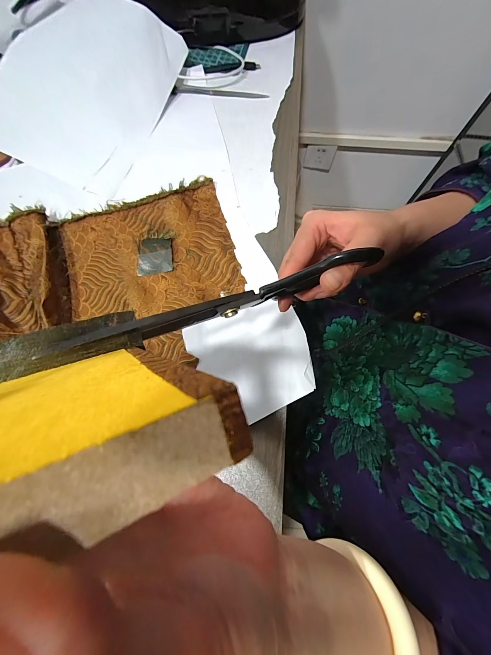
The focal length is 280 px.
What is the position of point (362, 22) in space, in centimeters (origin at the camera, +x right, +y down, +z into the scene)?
(28.3, -73.8, 66.8)

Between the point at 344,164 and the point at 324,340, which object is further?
the point at 344,164

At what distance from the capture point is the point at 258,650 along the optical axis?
0.072 metres

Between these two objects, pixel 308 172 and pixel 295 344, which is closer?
pixel 295 344

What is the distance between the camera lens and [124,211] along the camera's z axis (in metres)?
0.369

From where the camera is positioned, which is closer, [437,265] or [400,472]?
[400,472]

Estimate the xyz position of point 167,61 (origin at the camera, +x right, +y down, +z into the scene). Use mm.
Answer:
(-115, -392, 406)

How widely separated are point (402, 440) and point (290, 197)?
1.029ft

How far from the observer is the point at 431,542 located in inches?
6.87

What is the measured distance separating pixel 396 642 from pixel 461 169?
42.6 cm

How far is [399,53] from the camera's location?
2.468 feet

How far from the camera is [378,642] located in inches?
5.39

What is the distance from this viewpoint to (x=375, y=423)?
24.6cm

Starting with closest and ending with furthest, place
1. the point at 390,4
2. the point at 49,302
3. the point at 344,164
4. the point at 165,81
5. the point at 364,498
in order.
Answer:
the point at 364,498
the point at 49,302
the point at 165,81
the point at 390,4
the point at 344,164

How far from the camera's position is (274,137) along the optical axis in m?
0.399

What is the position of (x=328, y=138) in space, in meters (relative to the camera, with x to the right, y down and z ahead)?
(0.250, -0.570, 0.830)

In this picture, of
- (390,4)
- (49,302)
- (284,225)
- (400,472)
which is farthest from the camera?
(390,4)

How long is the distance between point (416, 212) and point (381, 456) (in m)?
0.224

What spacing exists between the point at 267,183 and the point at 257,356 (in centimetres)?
24.0

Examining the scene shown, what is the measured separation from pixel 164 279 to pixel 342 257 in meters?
0.224

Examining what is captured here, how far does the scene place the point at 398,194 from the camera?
1.022 meters

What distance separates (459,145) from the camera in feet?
2.519

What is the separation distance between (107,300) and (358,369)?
303mm
